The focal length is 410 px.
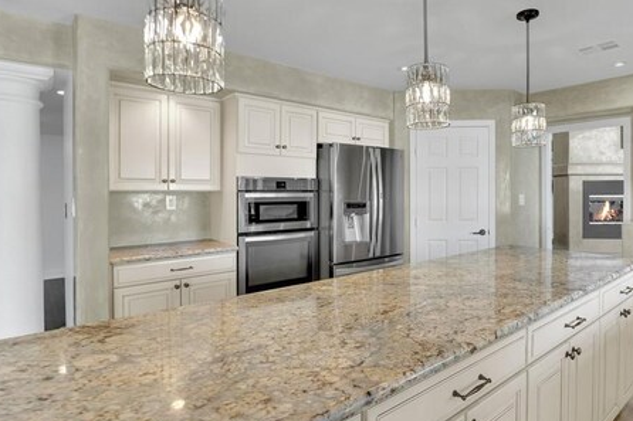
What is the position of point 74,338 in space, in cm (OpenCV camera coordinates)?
(-70, 37, 131)

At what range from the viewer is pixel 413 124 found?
2004 mm

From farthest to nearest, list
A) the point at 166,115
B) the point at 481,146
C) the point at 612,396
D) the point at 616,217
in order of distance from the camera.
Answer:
the point at 616,217 > the point at 481,146 > the point at 166,115 > the point at 612,396

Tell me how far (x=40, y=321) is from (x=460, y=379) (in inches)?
132

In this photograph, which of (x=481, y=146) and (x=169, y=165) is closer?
(x=169, y=165)

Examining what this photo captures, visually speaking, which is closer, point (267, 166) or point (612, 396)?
point (612, 396)

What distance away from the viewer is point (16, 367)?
110 cm

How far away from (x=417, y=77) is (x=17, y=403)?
180 centimetres

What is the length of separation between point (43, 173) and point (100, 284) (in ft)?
17.7

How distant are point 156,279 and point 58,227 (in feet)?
17.5

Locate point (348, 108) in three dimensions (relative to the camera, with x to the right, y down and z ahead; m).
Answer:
(0.34, -1.02, 3.99)

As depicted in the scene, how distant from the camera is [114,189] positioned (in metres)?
3.08

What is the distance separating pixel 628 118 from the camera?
359 cm

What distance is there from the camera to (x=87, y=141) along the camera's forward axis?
277 centimetres

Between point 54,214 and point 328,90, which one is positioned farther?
point 54,214

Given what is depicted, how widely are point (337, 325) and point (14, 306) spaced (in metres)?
2.83

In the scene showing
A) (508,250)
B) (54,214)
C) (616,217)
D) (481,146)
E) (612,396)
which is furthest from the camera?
(54,214)

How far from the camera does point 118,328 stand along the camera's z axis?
1.38m

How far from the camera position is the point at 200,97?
343cm

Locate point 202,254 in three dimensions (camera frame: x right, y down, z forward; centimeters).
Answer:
(-83, 33, 320)

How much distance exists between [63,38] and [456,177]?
3496mm

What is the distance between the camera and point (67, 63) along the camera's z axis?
9.47 feet

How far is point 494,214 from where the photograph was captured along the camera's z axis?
4.06 metres
